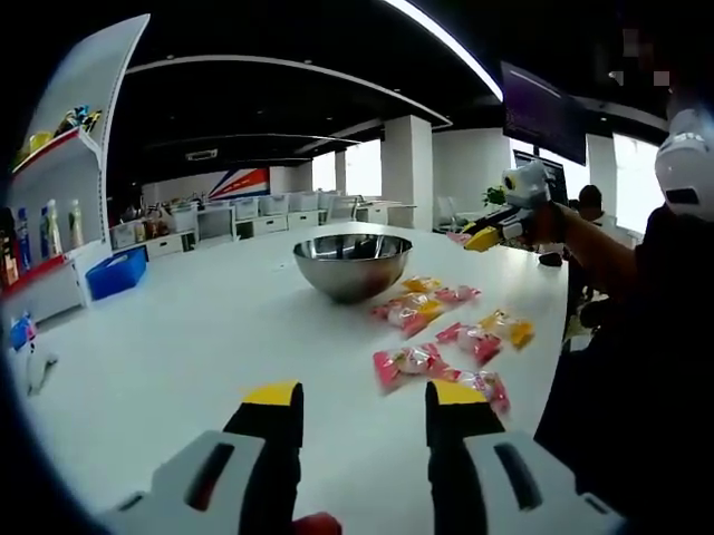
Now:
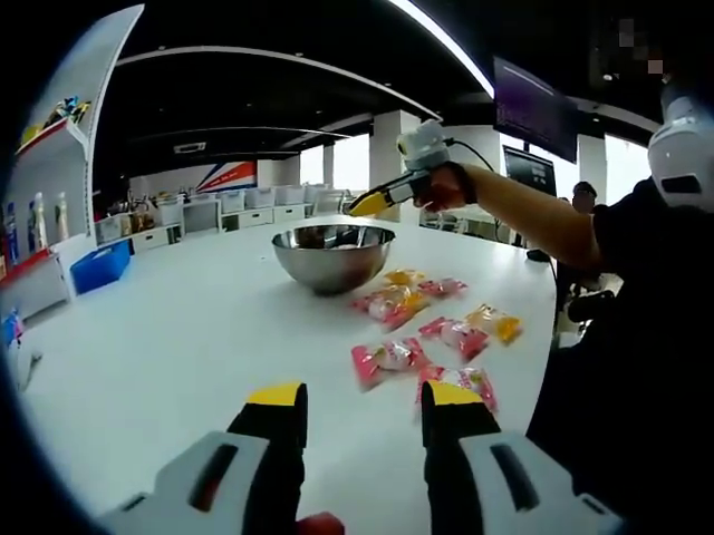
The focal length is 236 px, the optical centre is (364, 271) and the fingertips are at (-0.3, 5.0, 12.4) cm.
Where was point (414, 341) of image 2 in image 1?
[432, 347]
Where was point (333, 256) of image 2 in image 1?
[353, 267]
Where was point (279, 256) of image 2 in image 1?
[300, 266]
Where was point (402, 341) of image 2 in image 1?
[420, 347]
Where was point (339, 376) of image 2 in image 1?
[358, 380]
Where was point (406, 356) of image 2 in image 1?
[425, 360]
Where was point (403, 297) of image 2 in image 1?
[420, 304]
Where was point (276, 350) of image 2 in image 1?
[297, 356]
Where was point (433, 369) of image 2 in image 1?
[450, 373]
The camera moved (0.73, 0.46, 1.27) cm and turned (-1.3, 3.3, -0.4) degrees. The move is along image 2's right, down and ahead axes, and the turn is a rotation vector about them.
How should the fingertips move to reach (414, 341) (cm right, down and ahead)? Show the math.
Same point in image 1: (432, 347)
Lens distortion: small
Without the rotation = (432, 347) rotated by (1.3, -3.3, 0.4) degrees = (417, 340)
Disparity in x = 417 − 414 = 3 px, too small to triangulate
Depth ≈ 24.1 cm
Right of the camera ≈ 5.4 cm
Down from the camera ≈ 7.5 cm
From the fingertips = (right, down, depth) − fingertips = (5.4, 7.5, 24.1) − (-0.3, 5.0, 12.4) = (5.7, 2.5, 11.7) cm
Between the fingers? no
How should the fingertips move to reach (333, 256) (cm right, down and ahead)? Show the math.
Same point in image 1: (353, 267)
Lens distortion: small
Without the rotation = (353, 267) rotated by (1.3, -3.3, 0.4) degrees = (339, 261)
Disparity in x = 339 − 333 = 6 px, too small to triangulate
Depth ≈ 29.0 cm
Right of the camera = (x − centre x) × depth ÷ focal length = (333 − 364) × 29.0 ÷ 236 = -3.8 cm
Down from the camera = (y − centre y) × depth ÷ focal length = (256 − 271) × 29.0 ÷ 236 = -1.8 cm
From the fingertips = (right, down, depth) − fingertips = (-3.8, -1.8, 29.0) − (-0.3, 5.0, 12.4) = (-3.5, -6.8, 16.6) cm
Between the fingers? no
